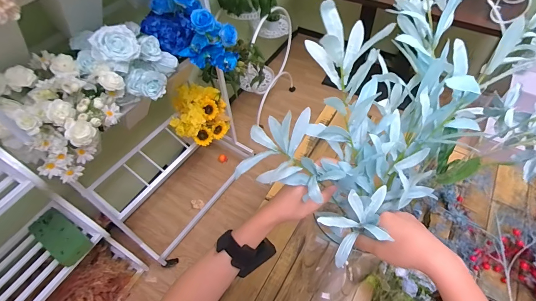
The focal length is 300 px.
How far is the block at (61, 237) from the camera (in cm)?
108.3
